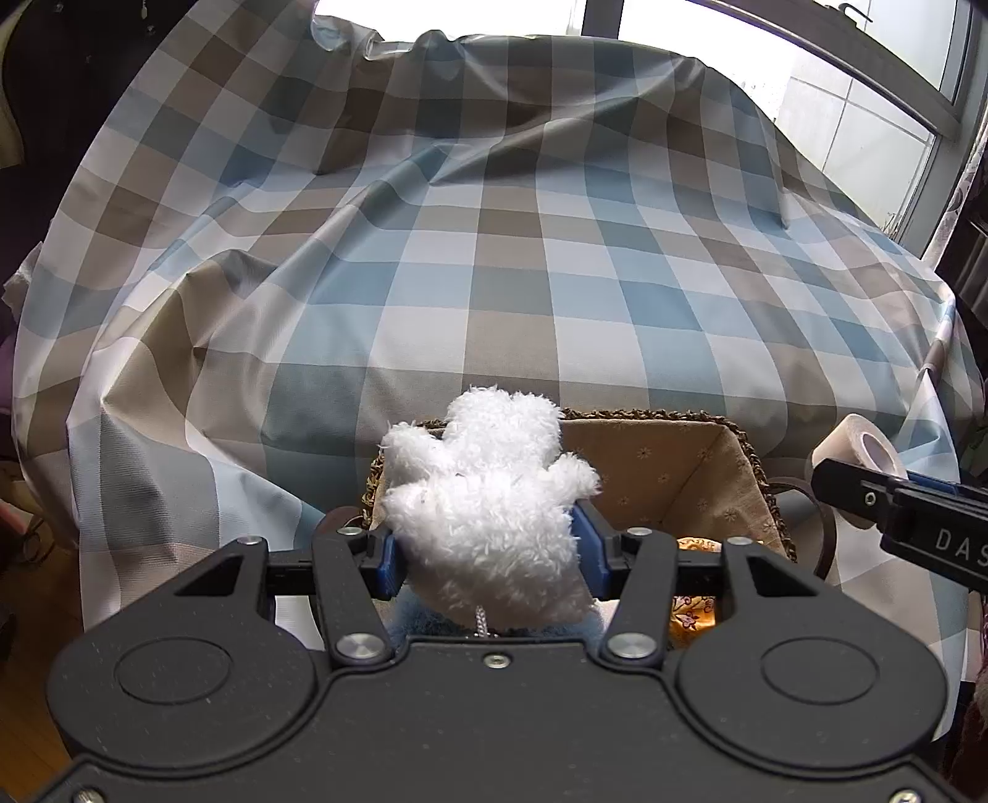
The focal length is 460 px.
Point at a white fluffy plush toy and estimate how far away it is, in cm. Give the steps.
Location: (478, 503)
Edges: (384, 509), (570, 507)
Size in the image = sqrt((570 - 384)^2 + (509 - 507)^2) = 186 px
Real size: about 5.0 cm
Depth = focal length * real size / size in the image = 460 * 5.0 / 186 = 12.4 cm
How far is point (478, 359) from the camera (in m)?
0.300
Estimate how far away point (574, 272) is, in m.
0.380
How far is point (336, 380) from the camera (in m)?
0.282
